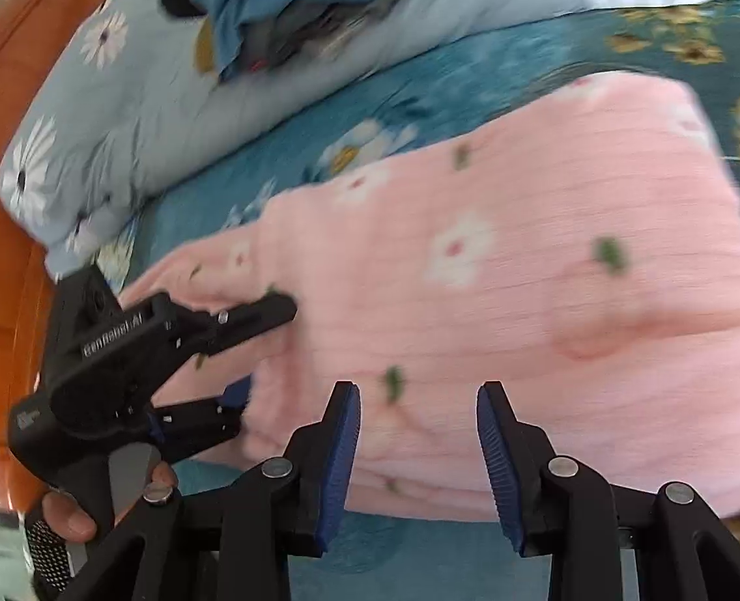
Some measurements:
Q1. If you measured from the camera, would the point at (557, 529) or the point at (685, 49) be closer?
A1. In the depth comparison of the point at (557, 529) and the point at (685, 49), the closer one is the point at (557, 529).

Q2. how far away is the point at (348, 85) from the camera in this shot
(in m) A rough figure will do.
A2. The camera sees the point at (348, 85) at a depth of 0.36m.

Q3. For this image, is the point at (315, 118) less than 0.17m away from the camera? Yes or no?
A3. No.

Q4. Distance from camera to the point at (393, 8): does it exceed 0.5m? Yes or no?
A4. No.

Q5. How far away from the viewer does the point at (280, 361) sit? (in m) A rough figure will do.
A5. The distance from the camera to the point at (280, 361) is 0.23m.

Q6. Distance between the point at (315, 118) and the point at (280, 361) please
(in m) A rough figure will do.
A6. As the crow flies, the point at (315, 118) to the point at (280, 361) is 0.27m.

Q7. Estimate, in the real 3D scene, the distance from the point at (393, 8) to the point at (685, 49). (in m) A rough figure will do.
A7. The distance separating the point at (393, 8) and the point at (685, 49) is roughly 0.25m.

